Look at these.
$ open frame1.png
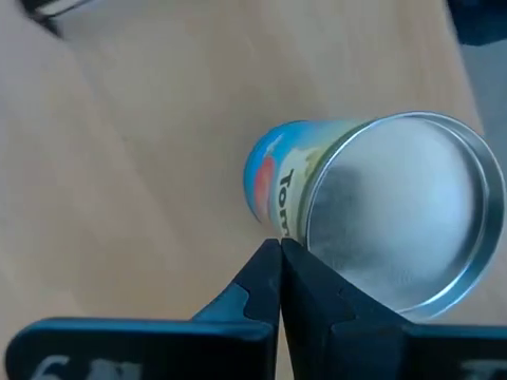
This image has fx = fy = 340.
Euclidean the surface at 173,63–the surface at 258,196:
8 cm.
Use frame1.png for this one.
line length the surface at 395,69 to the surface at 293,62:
6 cm.
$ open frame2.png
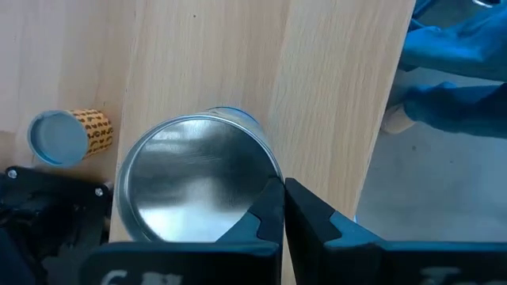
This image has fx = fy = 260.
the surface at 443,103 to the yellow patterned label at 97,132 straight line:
109 cm.
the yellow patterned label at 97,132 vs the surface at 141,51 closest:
The surface at 141,51.
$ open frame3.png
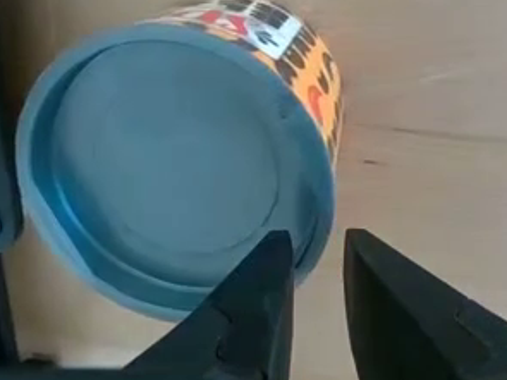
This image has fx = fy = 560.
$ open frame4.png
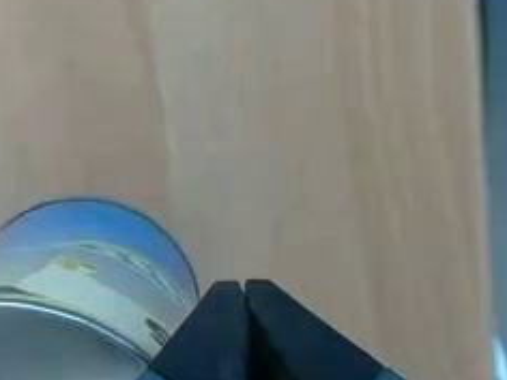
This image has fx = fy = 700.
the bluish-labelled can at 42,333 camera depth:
11 cm.
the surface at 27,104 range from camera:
19 cm.
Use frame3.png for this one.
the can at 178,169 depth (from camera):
12 cm.
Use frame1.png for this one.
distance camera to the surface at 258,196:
17 cm.
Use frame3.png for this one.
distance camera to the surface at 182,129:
11 cm.
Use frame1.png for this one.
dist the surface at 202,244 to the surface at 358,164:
24 cm.
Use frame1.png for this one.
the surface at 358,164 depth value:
13 cm.
